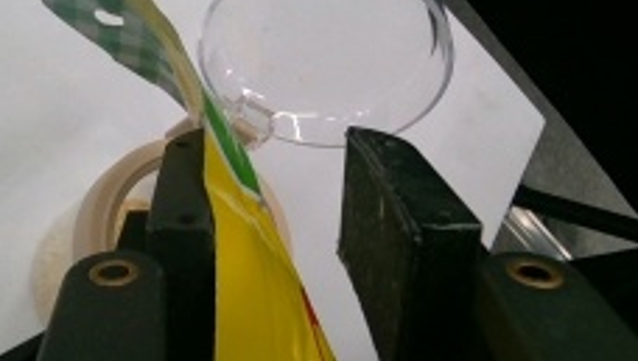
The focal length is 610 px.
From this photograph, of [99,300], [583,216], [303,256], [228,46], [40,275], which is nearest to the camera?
[99,300]

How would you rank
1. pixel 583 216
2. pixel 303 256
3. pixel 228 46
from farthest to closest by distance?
pixel 583 216 > pixel 303 256 > pixel 228 46

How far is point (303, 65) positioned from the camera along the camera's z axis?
211mm

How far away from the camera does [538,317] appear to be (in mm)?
71

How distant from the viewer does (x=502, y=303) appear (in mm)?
73

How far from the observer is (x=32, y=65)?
28.2 cm

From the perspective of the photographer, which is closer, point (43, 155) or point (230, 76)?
point (230, 76)

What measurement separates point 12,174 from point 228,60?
0.132m

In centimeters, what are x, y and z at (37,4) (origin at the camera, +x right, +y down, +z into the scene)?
(-14.4, -9.1, 29.2)

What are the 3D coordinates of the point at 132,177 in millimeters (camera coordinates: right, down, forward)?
(-64, -1, 202)

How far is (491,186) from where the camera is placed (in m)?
0.454

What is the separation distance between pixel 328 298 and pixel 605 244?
142.7 cm

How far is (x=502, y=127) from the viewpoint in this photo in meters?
0.481

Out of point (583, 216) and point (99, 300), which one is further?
point (583, 216)

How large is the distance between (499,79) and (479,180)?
9.4 cm

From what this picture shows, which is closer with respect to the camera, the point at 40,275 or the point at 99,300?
the point at 99,300

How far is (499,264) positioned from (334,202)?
28.9cm

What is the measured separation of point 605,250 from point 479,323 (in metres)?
1.664

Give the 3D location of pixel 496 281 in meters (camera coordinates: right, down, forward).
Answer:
(0.021, 0.012, 0.077)

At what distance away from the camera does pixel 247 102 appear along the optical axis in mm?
217

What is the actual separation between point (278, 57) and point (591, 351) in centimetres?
16.0

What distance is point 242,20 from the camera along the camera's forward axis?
19.2 centimetres

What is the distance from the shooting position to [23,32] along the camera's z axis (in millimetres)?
284
